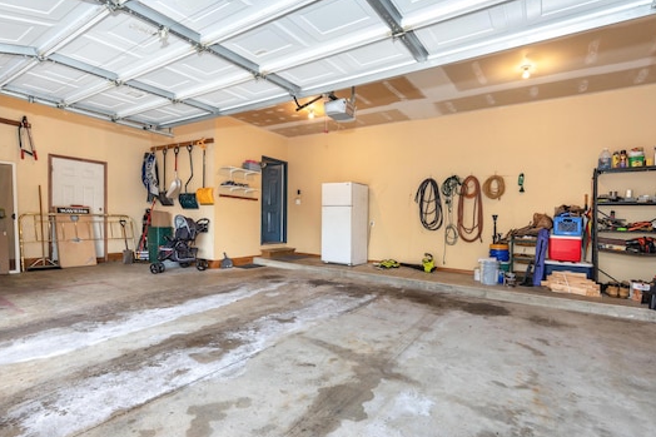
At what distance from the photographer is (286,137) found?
869 cm

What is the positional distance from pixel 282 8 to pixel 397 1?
870 millimetres

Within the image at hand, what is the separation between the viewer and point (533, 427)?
74.5 inches

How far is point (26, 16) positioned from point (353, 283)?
5109 millimetres

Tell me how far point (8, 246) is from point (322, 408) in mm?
6861

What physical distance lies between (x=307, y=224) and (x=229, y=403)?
6614 millimetres

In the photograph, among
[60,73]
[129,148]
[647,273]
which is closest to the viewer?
[60,73]

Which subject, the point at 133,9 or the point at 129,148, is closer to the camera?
the point at 133,9

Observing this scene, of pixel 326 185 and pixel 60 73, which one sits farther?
pixel 326 185

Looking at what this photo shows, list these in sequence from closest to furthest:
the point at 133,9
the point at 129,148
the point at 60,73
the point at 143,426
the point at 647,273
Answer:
the point at 143,426 < the point at 133,9 < the point at 60,73 < the point at 647,273 < the point at 129,148

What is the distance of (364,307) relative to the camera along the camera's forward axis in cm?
429

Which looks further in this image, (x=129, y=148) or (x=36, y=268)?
(x=129, y=148)

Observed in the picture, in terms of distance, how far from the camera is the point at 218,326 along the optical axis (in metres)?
3.42

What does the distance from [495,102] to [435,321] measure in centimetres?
431

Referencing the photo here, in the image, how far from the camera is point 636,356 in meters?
2.93

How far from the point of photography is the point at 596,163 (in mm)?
5393

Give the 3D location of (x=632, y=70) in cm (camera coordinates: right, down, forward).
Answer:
(423, -205, 449)

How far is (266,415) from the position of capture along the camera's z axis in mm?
1943

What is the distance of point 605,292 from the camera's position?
4839 millimetres

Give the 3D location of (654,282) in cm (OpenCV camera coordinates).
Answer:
(411, 80, 414)

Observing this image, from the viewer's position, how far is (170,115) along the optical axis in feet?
16.9

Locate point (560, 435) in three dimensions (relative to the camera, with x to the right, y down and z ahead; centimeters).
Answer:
(128, 120, 183)

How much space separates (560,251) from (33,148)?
967 centimetres
